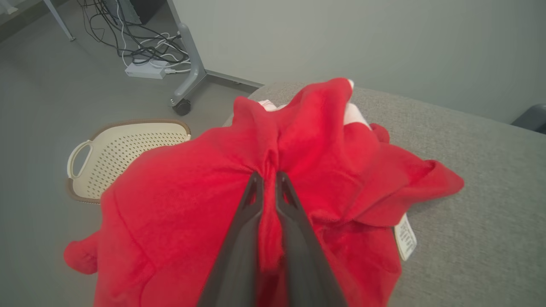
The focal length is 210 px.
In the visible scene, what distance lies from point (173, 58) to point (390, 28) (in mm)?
929

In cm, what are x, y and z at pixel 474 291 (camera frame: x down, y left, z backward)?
(9.3, -14.6, -14.2)

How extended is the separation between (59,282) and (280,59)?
0.878m

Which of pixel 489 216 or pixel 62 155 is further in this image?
pixel 62 155

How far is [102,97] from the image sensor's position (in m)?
0.919

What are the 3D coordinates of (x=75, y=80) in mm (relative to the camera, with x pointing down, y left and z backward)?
(-420, 1003, -1014)

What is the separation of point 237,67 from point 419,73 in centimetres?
54.4

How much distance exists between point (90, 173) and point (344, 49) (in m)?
0.738

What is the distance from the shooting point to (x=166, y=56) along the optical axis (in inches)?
39.05

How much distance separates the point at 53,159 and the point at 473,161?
1188 mm

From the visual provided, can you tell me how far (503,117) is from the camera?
0.456 m

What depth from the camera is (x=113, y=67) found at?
1.033 meters

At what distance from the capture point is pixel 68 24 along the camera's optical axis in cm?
136.9

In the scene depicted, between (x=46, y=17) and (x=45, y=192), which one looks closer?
(x=45, y=192)

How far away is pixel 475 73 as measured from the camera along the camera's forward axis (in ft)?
1.372

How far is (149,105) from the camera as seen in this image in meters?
0.858

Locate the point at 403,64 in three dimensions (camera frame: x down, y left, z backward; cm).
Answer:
(-22.8, -30.0, -47.4)

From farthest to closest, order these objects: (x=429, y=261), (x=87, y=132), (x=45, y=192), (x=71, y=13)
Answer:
1. (x=71, y=13)
2. (x=87, y=132)
3. (x=45, y=192)
4. (x=429, y=261)

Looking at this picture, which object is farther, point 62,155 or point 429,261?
point 62,155

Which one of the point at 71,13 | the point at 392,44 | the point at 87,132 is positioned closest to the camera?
the point at 392,44

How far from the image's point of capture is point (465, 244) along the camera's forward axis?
0.160m

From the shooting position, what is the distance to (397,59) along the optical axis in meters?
0.472

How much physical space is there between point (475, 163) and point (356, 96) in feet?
0.479
